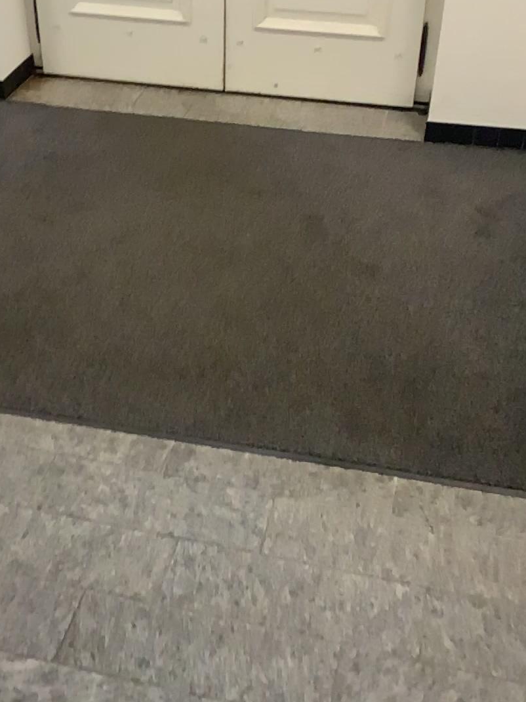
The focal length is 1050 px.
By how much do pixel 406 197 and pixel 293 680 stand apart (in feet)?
7.13

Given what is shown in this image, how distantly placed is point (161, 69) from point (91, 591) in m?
2.85

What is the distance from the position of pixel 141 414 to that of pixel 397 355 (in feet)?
2.65

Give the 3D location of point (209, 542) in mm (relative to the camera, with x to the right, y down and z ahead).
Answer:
(-132, 467, 2611)

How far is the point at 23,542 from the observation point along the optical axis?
102 inches

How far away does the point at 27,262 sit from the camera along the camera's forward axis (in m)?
3.57

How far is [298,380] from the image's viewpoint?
3117mm

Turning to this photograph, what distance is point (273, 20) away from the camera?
443cm

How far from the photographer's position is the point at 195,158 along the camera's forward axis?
4.25 meters

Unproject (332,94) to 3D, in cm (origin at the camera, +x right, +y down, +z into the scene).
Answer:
(31, -113, 457)

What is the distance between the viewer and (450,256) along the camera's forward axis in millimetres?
3660

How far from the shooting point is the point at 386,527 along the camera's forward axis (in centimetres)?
267

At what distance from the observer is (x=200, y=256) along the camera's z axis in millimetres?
3631

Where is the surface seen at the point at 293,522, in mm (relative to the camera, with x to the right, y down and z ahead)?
(75, 427, 2671)

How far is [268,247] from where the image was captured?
12.1ft
